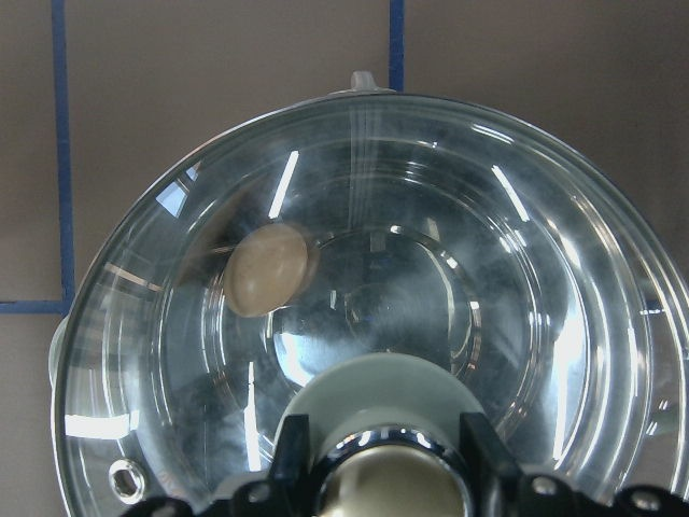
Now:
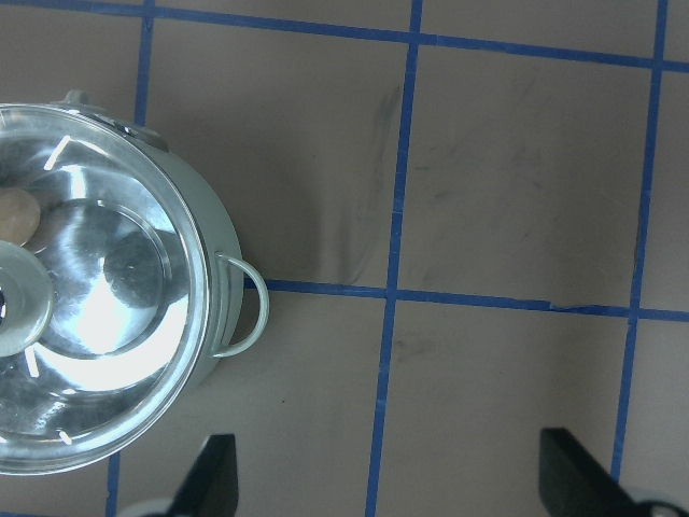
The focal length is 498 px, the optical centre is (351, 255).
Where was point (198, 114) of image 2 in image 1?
[473, 88]
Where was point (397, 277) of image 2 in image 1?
out of view
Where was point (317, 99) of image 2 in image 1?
[636, 47]
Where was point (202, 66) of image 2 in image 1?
[474, 21]
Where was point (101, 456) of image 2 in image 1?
out of view
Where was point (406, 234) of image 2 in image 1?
out of view
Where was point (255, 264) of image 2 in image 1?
hidden
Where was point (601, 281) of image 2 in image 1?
out of view
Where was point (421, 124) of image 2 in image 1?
out of view
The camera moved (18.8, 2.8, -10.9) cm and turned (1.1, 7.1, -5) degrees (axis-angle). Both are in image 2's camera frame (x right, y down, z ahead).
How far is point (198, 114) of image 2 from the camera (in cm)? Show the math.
Match in image 1: (473, 88)
Lens distortion: small
Corrected for the turn = (473, 88) rotated by (-1.1, -7.1, 5) degrees = (422, 111)
Parallax in x = 422 - 198 = 224 px
Pixels from centre = 422 - 351 = 71 px
Depth = (focal length * move right - pixels from centre * move ahead) / parallax = (498 * 18.8 - 71 * (-10.9)) / 224 = (9362.4 - (-773.9)) / 224 = 10136.3 / 224 = 45.3 cm
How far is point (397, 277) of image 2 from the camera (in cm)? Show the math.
Match in image 1: out of view, so can't triangulate
Depth ~ 46.8 cm
